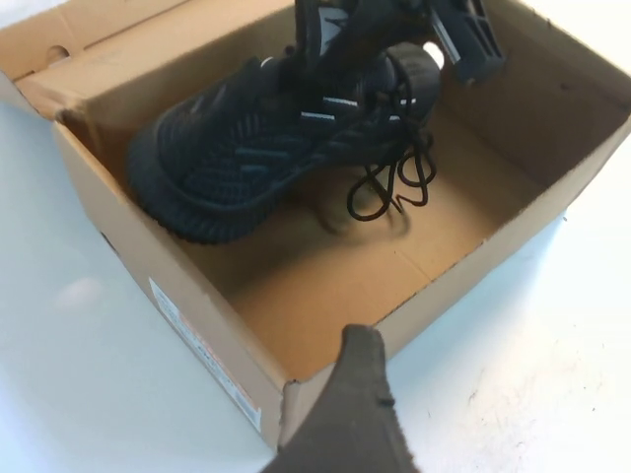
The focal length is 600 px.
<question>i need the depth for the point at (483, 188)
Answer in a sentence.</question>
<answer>The distance between the lens and the point at (483, 188) is 19.8 inches.</answer>
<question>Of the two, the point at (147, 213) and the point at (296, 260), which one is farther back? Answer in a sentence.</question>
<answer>Between the point at (296, 260) and the point at (147, 213), the one that lies farther from the camera is the point at (296, 260).</answer>
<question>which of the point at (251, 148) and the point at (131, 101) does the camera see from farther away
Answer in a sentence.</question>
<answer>As for the point at (251, 148) and the point at (131, 101), the farther away is the point at (131, 101).</answer>
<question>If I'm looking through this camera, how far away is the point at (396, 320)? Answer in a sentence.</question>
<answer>The distance from the camera to the point at (396, 320) is 12.7 inches.</answer>
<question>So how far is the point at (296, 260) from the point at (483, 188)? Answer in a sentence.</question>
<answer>The direct distance between the point at (296, 260) and the point at (483, 188) works out to 6.9 inches.</answer>
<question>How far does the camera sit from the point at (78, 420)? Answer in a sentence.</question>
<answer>The picture puts the point at (78, 420) at a depth of 15.1 inches.</answer>
